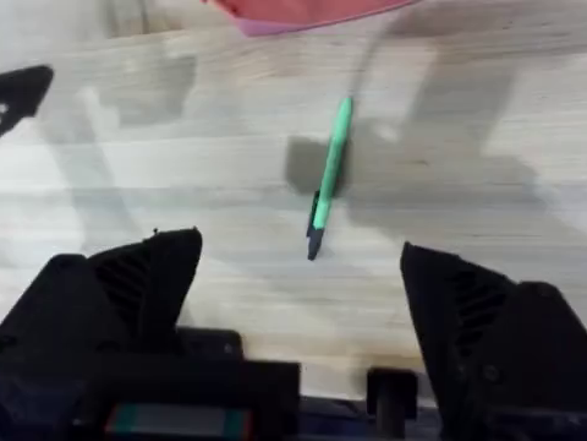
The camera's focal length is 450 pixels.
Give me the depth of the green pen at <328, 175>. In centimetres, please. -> 37.7 cm
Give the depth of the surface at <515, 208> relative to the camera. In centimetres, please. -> 35.8 cm
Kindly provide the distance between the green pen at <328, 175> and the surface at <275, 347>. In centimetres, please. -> 19.2 cm
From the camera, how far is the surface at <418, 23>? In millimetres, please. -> 325 mm
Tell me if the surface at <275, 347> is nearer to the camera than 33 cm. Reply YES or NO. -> NO
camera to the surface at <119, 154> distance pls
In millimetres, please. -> 418 mm
